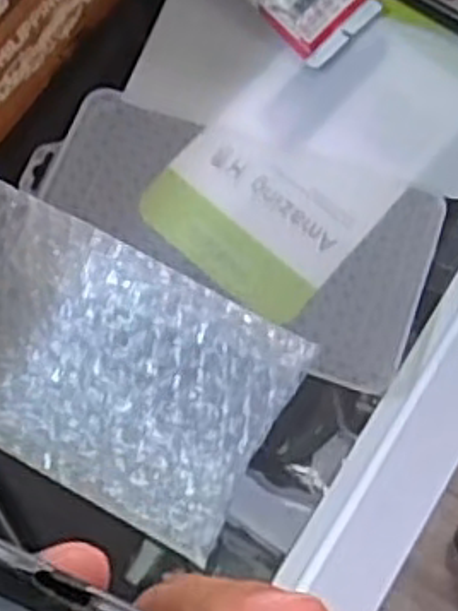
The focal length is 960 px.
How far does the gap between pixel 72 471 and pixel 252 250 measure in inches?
4.40

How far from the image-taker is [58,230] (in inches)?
15.78

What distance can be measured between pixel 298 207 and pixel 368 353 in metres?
0.068

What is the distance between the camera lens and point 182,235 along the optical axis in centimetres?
40.9

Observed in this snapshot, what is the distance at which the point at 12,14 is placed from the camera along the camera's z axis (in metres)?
0.396

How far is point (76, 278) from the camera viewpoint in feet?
1.302

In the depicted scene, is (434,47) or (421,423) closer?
(421,423)

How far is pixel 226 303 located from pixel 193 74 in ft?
0.372

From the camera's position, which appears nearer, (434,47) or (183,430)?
(183,430)

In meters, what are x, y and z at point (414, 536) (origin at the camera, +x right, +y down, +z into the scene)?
(0.071, 0.088, 0.377)

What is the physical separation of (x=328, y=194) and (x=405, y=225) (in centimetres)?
3.5

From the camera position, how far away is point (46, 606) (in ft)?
0.542

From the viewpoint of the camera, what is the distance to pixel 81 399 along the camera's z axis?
388 mm

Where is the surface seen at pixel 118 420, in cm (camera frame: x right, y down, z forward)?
(-4.2, 4.3, 38.3)

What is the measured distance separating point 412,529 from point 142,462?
106 millimetres

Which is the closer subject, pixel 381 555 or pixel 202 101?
pixel 381 555

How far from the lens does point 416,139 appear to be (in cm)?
40.6

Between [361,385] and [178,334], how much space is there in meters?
0.075

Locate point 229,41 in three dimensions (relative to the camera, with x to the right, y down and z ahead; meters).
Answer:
(0.000, -0.120, 0.432)

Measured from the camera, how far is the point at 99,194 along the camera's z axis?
0.417 meters

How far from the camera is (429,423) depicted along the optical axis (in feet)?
1.244
